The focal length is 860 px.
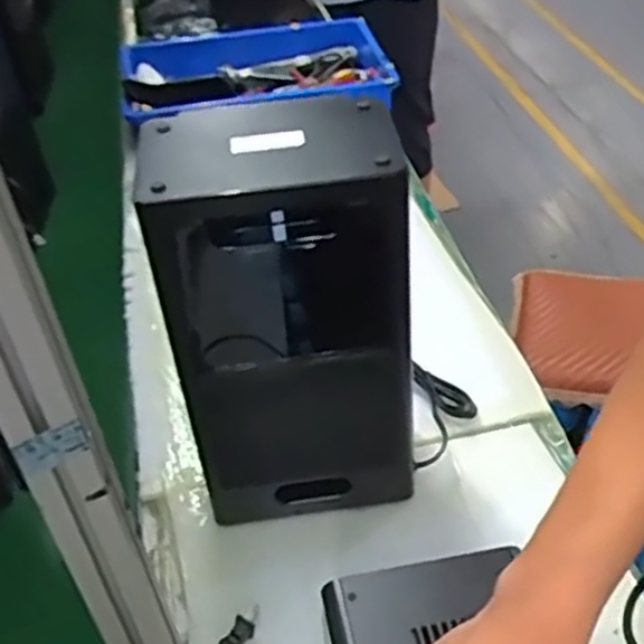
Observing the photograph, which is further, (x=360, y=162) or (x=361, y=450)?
(x=361, y=450)

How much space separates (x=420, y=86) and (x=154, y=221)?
55.05 inches

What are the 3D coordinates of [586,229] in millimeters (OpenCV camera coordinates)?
(816, -284, 2630)

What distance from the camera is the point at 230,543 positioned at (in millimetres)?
799

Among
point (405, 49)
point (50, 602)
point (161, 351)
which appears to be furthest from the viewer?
point (405, 49)

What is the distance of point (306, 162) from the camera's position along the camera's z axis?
63.0 cm

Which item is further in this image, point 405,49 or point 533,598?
point 405,49

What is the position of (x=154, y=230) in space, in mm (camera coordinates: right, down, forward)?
(-118, -64, 617)

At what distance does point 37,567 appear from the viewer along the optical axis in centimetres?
91.2

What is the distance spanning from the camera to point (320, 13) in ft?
6.122

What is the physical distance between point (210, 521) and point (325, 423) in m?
0.166

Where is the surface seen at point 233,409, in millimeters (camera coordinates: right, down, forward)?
(-74, 74, 722)

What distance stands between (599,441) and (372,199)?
0.270 m

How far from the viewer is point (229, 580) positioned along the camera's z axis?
0.753 metres

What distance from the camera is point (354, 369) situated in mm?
719

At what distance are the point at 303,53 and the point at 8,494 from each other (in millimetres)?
1021

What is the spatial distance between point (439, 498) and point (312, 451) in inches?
5.54

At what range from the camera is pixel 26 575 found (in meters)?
0.913

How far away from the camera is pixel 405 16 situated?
5.762 feet

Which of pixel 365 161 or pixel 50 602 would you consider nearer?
pixel 365 161

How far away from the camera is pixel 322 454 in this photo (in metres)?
0.777

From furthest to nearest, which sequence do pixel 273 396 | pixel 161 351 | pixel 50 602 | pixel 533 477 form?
1. pixel 161 351
2. pixel 50 602
3. pixel 533 477
4. pixel 273 396

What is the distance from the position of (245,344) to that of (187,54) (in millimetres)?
865
